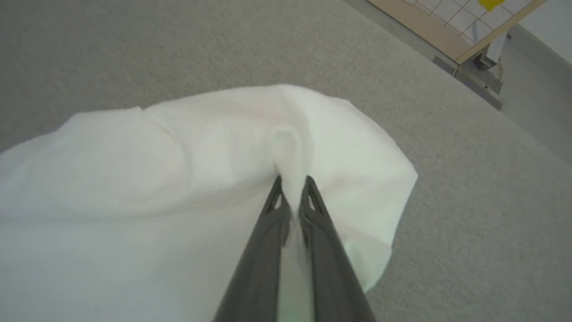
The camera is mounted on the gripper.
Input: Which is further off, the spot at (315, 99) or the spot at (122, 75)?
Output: The spot at (122, 75) is further away.
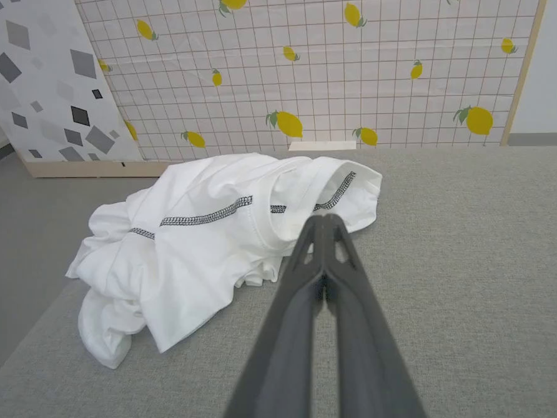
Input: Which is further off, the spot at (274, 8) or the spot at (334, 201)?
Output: The spot at (274, 8) is further away.
